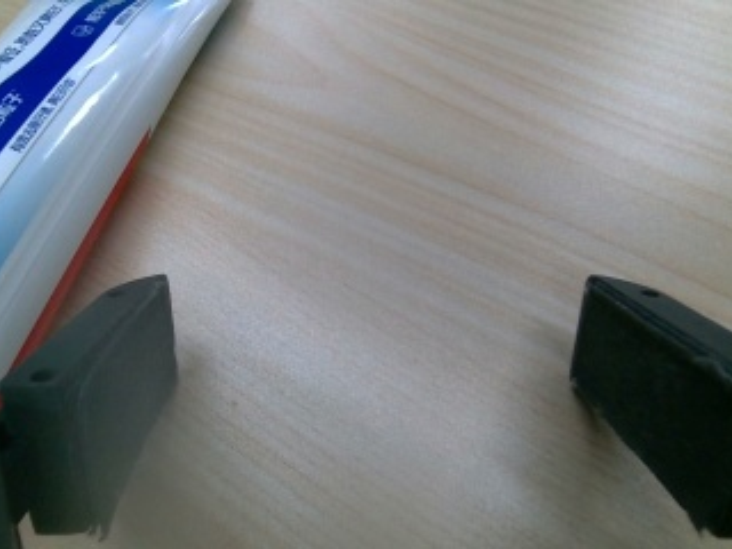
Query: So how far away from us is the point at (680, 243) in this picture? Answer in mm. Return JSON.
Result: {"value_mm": 122}
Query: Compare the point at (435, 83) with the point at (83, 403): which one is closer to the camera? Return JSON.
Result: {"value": "point at (83, 403)"}
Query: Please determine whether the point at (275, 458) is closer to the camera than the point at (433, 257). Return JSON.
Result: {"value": true}
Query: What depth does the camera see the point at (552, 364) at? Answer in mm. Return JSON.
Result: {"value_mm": 106}
